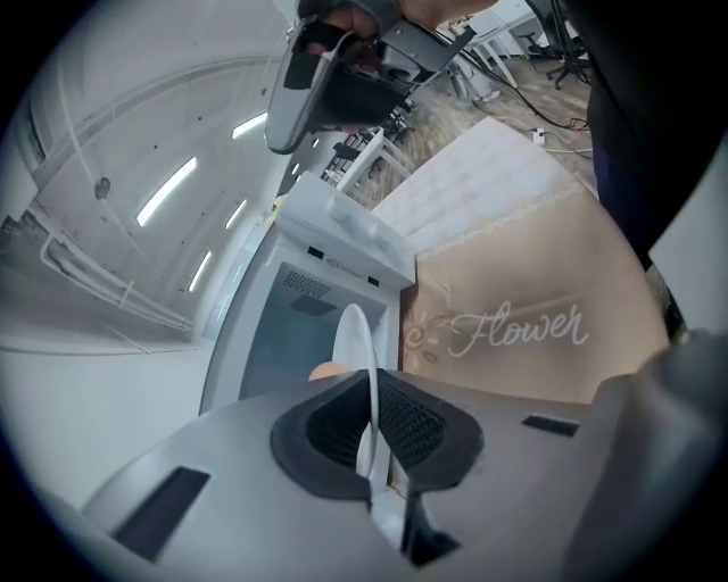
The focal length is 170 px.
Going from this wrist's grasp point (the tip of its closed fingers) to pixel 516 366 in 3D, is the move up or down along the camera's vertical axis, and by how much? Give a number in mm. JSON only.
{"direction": "down", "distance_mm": 29}

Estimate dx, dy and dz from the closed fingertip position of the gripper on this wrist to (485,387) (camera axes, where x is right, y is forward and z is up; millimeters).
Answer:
(127, 47, -59)

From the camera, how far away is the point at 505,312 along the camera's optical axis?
0.560ft

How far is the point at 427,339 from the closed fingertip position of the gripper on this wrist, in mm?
165

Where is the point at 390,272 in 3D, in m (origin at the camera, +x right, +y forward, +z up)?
(0.038, 0.268, 0.027)

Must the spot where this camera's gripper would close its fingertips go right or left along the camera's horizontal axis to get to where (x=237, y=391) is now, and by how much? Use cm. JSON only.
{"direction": "left", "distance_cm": 12.6}

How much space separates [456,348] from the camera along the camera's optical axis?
0.206 metres

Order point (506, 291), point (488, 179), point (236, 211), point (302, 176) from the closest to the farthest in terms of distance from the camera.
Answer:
point (506, 291) < point (302, 176) < point (488, 179) < point (236, 211)

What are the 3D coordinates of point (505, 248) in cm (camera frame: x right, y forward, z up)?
(19.0, 19.3, 5.6)

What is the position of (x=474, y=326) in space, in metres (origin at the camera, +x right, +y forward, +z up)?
(0.139, 0.197, -0.048)

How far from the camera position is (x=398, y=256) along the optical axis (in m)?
0.284

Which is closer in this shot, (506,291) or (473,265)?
(506,291)

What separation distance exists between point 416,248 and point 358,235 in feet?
0.526

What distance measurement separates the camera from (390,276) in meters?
0.276

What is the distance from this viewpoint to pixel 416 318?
280 millimetres

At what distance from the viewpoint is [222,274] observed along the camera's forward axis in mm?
4158

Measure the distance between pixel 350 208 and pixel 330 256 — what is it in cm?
8.2

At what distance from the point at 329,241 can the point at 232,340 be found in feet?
0.525

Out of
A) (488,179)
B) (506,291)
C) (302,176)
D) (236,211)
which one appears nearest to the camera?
(506,291)

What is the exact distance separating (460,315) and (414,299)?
0.094 metres

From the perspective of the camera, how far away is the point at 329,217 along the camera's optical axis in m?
0.216

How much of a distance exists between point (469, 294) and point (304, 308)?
299 millimetres

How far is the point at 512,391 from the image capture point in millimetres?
132

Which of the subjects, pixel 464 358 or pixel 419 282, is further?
pixel 419 282

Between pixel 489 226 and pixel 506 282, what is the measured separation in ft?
0.323

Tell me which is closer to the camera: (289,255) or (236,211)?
(289,255)

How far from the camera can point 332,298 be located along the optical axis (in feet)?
0.897
